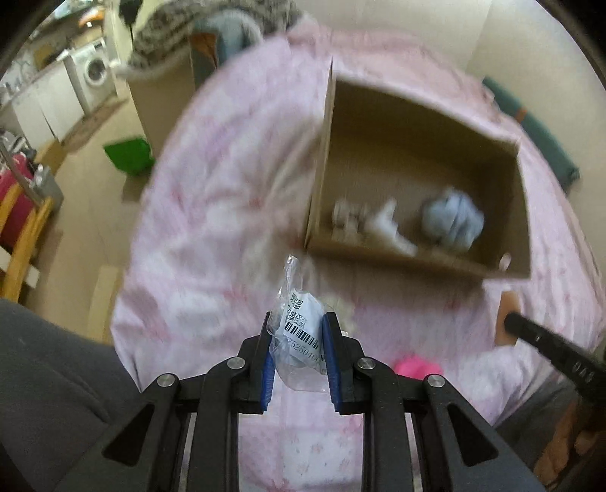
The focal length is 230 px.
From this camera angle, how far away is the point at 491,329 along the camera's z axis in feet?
0.798

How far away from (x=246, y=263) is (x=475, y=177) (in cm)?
38.8

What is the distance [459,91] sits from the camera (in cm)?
80.8

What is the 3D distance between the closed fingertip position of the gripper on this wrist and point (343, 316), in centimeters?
13.1

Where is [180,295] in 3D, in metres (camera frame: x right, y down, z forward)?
(-0.129, 0.041, 0.225)

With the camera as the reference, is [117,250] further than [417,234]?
Yes

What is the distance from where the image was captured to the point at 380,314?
0.256 metres

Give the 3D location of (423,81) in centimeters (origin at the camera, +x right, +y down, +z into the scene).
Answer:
(62.4, -89.1, 80.4)

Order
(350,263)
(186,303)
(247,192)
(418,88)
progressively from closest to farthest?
(186,303) → (350,263) → (247,192) → (418,88)

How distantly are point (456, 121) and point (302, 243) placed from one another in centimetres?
25.9

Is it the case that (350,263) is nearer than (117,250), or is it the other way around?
(350,263)

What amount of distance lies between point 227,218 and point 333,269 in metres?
0.147

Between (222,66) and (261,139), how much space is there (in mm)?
256

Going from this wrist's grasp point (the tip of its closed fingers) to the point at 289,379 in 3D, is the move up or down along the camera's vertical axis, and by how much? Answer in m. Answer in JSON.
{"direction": "down", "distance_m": 0.027}

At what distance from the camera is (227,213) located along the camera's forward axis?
0.948 feet

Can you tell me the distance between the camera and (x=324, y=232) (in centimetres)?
28.9

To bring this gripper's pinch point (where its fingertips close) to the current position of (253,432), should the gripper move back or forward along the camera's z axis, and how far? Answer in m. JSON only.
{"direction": "forward", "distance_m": 0.037}

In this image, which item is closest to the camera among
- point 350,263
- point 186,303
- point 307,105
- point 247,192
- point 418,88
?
point 186,303

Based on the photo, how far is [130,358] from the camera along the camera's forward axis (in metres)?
0.187

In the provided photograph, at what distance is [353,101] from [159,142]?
88.5 cm

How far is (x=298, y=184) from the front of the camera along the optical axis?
1.067ft

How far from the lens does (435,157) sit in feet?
0.969

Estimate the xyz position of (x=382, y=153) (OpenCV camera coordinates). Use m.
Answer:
(0.127, -0.160, 0.319)

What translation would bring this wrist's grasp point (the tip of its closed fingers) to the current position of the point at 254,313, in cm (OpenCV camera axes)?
(-4.8, 2.4, 10.8)

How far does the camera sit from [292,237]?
0.931 ft

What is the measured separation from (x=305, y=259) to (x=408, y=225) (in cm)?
15.7

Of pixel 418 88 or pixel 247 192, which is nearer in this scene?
pixel 247 192
